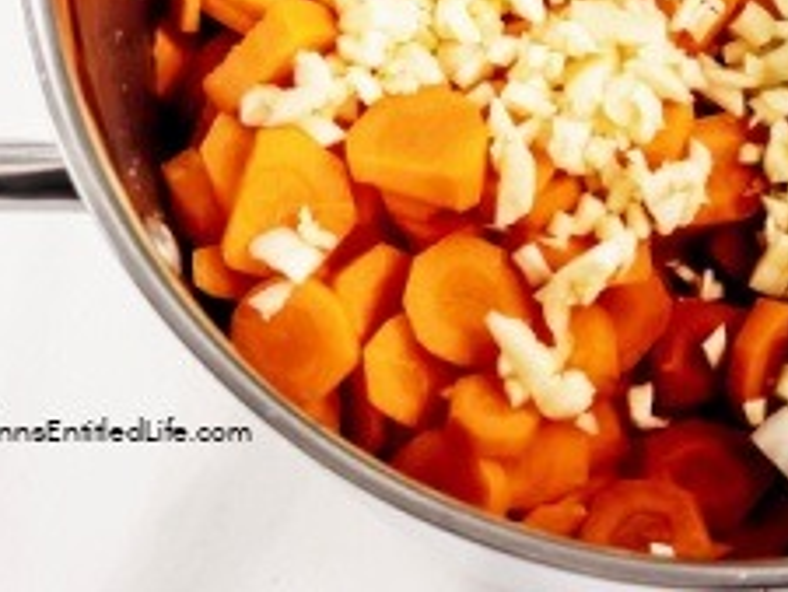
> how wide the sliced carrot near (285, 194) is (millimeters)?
27 mm
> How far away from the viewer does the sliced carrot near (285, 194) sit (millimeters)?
598 mm
